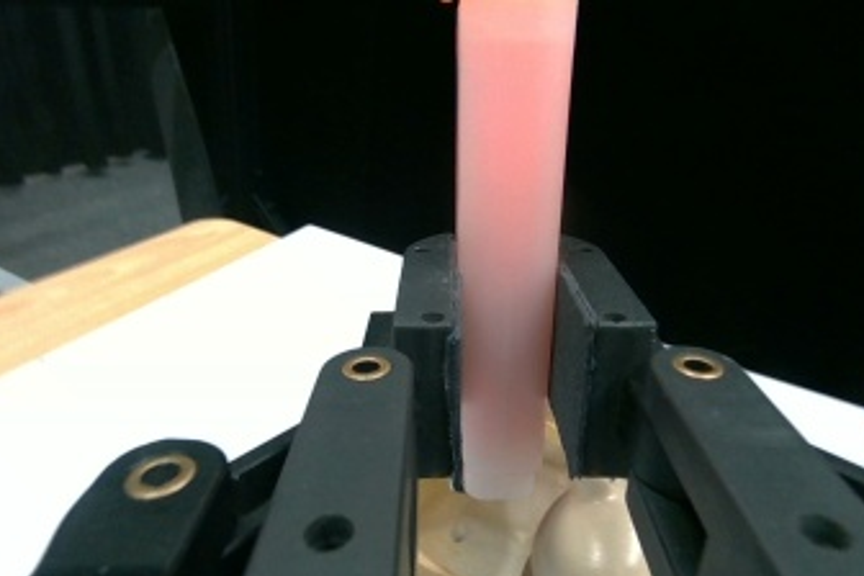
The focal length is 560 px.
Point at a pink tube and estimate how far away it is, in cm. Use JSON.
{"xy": [515, 32], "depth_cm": 7.9}
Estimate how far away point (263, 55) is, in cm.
97.3
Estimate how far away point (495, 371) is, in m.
0.098
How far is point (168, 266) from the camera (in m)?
0.374
